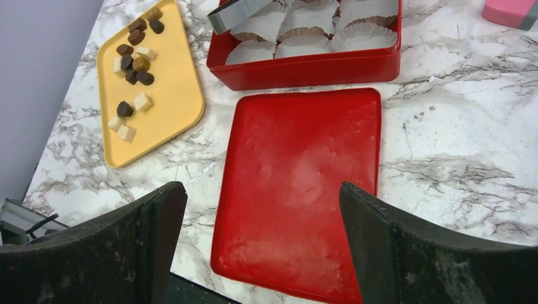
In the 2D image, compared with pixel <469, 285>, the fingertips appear higher.
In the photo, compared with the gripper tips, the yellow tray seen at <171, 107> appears higher.
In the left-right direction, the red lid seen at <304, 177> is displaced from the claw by 4.8 centimetres right.
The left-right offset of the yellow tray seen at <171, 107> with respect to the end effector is 16.5 centimetres left.
